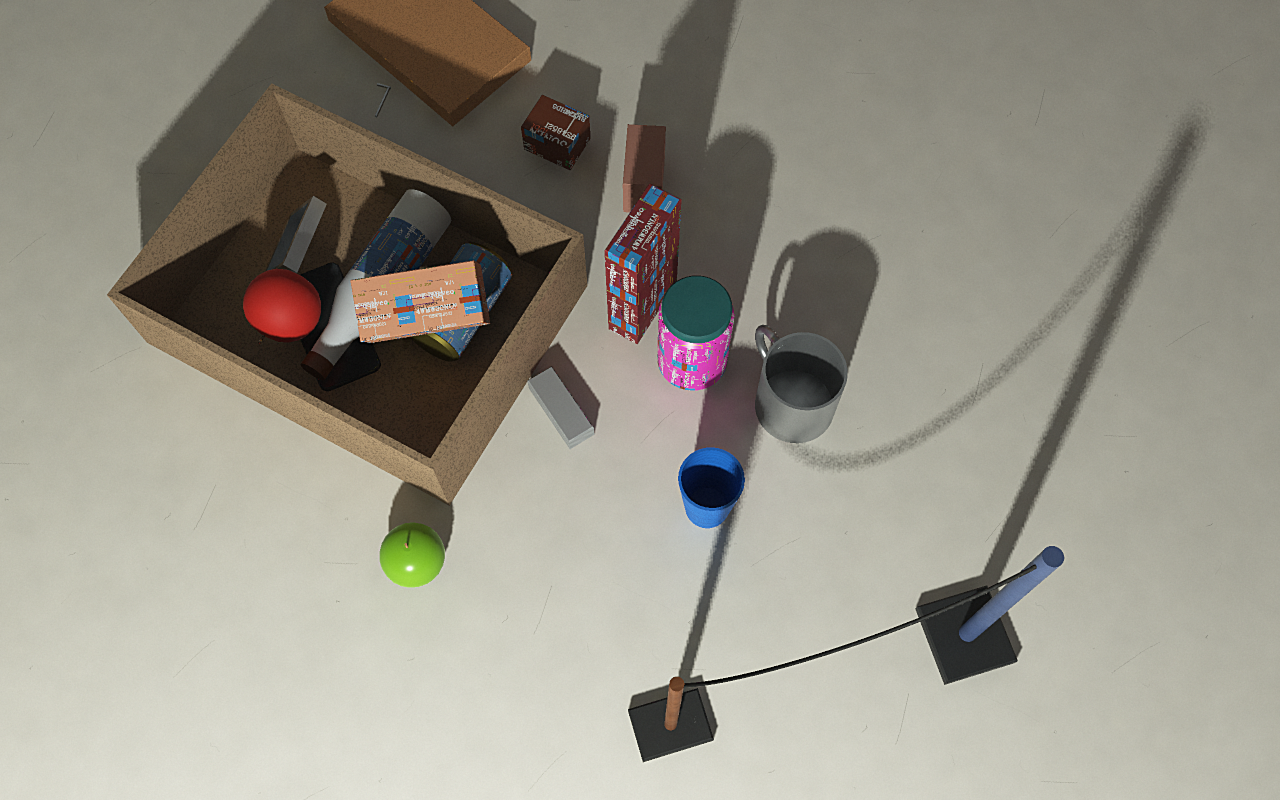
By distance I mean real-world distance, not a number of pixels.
Query: Can you estimate how far the spot at pixel (538,24) is from the spot at pixel (386,44)? Tell me briefly.
Result: Somewhere around 0.19 m.
Query: Let me know the depth of the cup at (710,485). Tell me briefly.
Result: About 1.39 m.
Query: Distance of the box at (642,262) from the lens? Tell me briefly.
Result: 1.31 m from the camera.
Query: How much further from the camera does the spot at pixel (538,24) appear to be than the spot at pixel (33,794)? Tell me briefly.
Result: Roughly 0.35 m.
